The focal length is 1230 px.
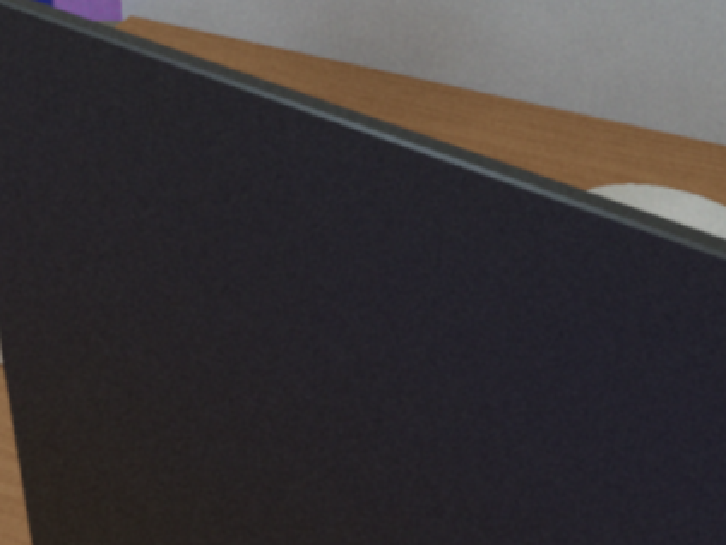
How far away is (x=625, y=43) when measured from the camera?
4.100ft

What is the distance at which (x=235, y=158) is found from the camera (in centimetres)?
36.5

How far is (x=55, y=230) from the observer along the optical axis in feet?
1.41

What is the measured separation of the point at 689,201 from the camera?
3.614 feet

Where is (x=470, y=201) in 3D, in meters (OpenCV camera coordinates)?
(0.028, -0.018, 0.325)

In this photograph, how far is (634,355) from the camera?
319 mm

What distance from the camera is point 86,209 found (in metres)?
0.42

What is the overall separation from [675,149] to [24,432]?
89.0cm

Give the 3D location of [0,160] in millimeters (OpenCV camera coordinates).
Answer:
(-127, -39, 429)

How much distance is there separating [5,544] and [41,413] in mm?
317

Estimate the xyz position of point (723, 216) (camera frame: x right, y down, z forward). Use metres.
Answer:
(0.310, -0.047, 1.085)

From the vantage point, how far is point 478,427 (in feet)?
1.19

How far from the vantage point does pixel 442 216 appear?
13.09 inches

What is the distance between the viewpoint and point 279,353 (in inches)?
15.56
